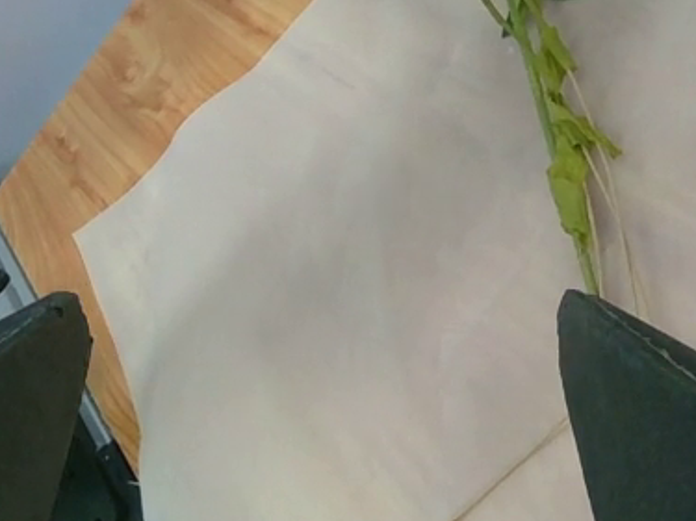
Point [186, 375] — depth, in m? Around 0.458 m
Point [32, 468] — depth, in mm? Around 121 mm
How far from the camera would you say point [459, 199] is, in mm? Around 392 mm
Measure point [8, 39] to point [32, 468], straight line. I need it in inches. Around 24.9 in
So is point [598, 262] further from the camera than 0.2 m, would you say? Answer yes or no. Yes
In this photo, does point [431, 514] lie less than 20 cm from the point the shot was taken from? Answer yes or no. No
